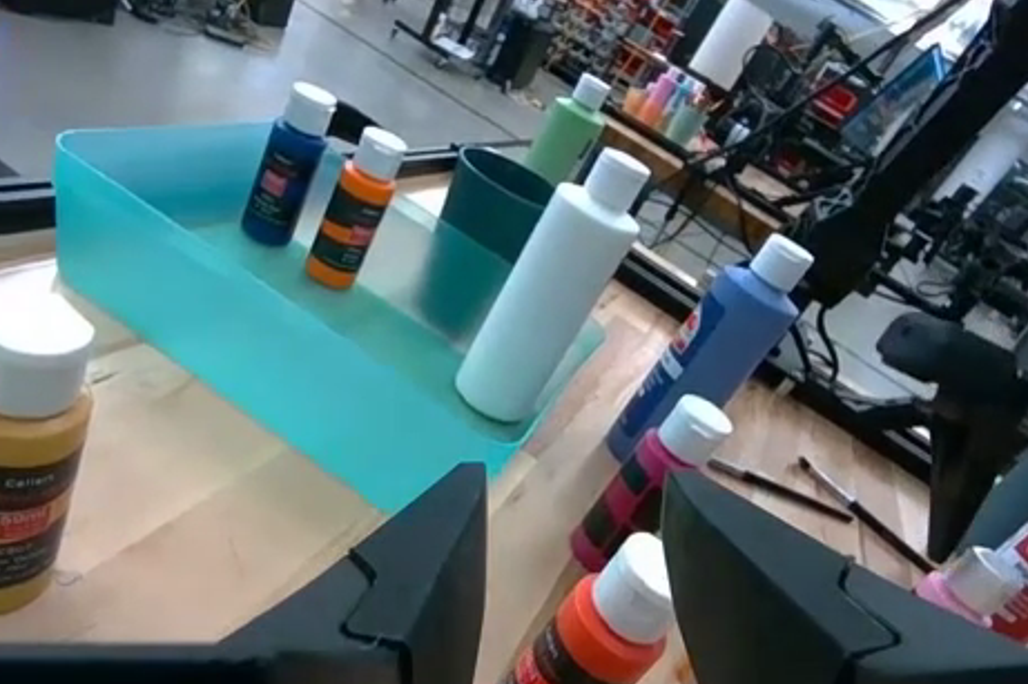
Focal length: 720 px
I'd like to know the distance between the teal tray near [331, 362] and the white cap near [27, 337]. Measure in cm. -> 13.7 cm.
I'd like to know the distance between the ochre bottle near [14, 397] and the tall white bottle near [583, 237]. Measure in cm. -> 26.2 cm.
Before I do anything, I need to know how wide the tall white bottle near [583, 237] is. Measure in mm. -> 49 mm.
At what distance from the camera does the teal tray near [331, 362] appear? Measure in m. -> 0.311 m.
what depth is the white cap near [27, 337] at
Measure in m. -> 0.182 m.
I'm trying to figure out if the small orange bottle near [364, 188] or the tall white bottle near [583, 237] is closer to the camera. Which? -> The tall white bottle.
